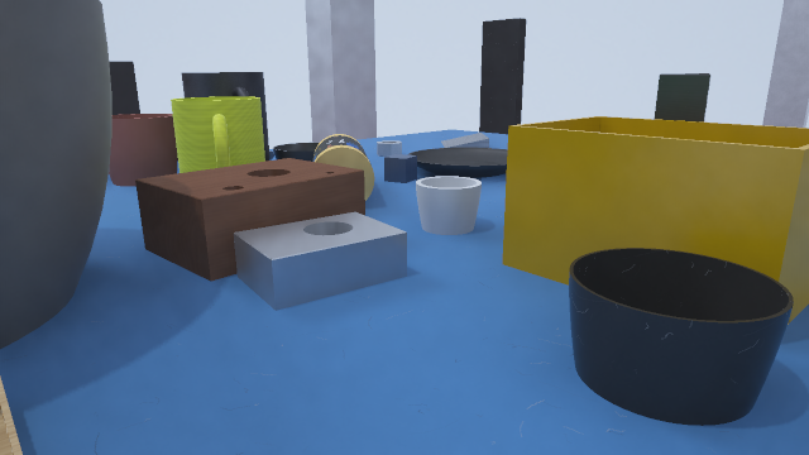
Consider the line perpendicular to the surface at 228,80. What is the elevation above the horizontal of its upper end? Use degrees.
0 degrees
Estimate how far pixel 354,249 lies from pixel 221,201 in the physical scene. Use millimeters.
76 mm
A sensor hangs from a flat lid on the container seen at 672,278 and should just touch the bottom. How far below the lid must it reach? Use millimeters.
30 mm
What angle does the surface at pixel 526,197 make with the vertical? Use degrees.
0 degrees
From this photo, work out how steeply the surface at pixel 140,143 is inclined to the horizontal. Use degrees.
87 degrees
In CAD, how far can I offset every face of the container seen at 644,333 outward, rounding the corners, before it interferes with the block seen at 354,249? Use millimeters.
102 mm
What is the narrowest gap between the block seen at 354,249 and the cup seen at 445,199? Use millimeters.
56 mm
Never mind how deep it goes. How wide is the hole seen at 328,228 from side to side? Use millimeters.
27 mm
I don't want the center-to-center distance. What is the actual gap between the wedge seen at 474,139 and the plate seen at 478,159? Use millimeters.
127 mm
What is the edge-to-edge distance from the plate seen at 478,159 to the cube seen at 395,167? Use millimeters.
5 mm
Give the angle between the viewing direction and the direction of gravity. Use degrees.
74 degrees
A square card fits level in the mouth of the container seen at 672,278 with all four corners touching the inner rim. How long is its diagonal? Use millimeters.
66 mm
